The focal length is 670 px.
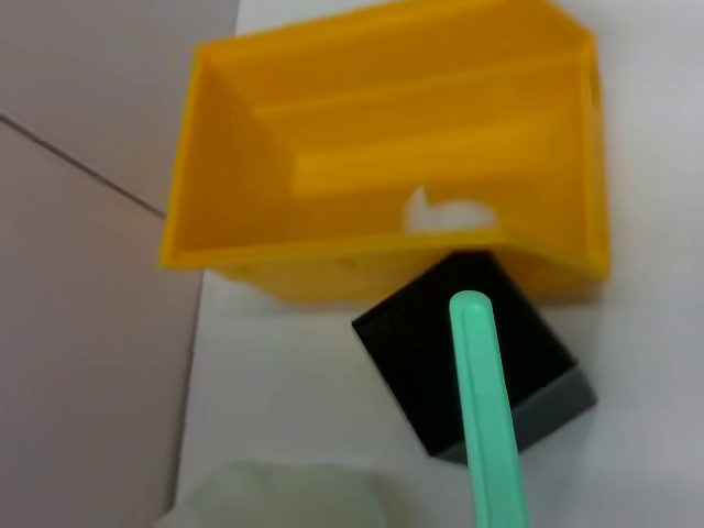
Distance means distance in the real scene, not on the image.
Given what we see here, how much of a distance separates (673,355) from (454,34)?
0.666 feet

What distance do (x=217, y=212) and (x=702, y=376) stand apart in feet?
0.897

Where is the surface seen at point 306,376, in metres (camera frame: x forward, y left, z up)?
(0.432, 0.025, -0.071)

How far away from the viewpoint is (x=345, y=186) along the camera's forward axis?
0.460 meters

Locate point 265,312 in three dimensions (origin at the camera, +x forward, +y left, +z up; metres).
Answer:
(0.460, 0.054, -0.031)

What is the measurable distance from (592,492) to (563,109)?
0.215 metres

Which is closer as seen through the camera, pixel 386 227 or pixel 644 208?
pixel 644 208

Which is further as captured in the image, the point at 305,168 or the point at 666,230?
the point at 305,168

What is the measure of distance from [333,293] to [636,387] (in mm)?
178

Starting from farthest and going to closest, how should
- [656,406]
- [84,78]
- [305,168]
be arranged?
[305,168] > [84,78] > [656,406]

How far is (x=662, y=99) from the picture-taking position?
0.398 m

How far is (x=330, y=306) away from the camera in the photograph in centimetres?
44.1

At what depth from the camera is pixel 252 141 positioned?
1.406 ft

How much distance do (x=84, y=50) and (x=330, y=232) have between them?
18.6 centimetres

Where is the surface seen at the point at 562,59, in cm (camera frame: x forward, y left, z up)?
(36.8, -11.9, 11.3)

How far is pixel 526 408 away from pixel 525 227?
150 mm

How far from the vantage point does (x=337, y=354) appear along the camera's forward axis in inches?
16.84

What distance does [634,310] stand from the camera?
366 millimetres

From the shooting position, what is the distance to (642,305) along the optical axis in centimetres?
36.5

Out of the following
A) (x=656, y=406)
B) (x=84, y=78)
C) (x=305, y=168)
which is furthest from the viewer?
(x=305, y=168)

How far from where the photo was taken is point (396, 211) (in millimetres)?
439

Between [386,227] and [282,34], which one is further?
[386,227]

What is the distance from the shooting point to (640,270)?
14.61 inches
